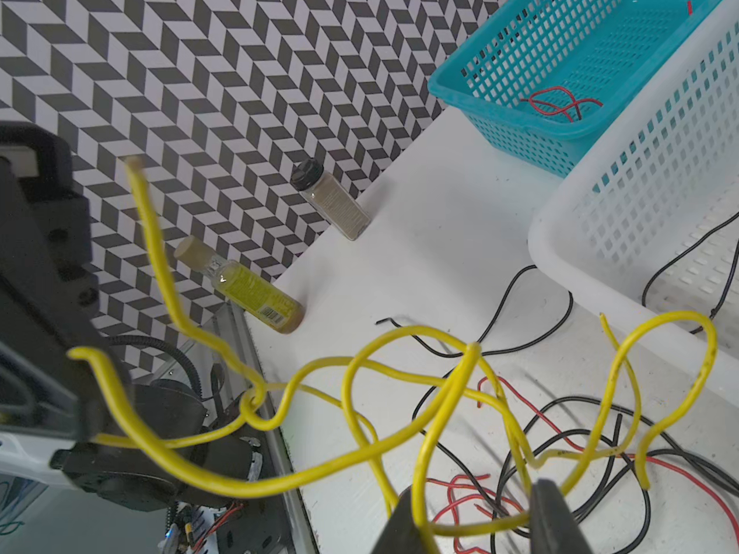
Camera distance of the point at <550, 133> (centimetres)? 30.8 cm
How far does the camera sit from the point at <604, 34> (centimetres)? 49.0 cm
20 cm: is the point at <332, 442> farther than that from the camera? yes
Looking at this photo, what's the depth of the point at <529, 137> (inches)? 14.5 in
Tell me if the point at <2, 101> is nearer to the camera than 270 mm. no
